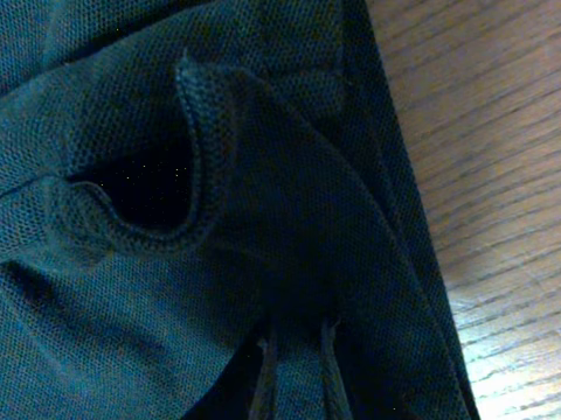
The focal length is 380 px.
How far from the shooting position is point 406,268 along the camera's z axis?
0.089 m

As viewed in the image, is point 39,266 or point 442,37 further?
point 39,266

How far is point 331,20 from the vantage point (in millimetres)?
80

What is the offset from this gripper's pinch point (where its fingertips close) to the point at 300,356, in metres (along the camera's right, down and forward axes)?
(0.002, 0.004, 0.004)

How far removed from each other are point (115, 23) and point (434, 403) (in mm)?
120

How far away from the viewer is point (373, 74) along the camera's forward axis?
8.2 centimetres

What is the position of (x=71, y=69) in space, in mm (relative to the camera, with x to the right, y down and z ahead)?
(-51, -34, 94)

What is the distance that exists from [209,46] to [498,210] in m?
0.075

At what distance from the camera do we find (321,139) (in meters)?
0.087

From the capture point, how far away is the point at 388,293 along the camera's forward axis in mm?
90

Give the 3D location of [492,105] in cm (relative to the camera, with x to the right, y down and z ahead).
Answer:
(4.6, -2.3, 8.0)

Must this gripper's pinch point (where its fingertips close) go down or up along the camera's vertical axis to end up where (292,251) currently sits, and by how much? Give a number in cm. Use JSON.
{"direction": "up", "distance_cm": 2.4}

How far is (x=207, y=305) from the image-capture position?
0.334 ft

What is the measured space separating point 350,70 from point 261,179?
32mm

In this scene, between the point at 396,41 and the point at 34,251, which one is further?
the point at 34,251

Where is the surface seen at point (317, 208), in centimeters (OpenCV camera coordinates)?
(0.9, 0.0, 9.1)

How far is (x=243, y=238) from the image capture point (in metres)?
0.096

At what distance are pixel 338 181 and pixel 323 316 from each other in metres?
0.034

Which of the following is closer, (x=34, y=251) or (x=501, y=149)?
(x=501, y=149)

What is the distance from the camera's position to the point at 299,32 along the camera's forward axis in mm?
81

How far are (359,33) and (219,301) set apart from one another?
0.074m

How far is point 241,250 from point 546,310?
0.076 m

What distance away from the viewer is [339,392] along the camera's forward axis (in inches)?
2.45

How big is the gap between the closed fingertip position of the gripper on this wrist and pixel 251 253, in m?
0.026

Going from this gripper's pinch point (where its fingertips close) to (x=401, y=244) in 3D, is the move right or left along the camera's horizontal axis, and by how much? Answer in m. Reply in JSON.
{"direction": "right", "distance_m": 0.025}
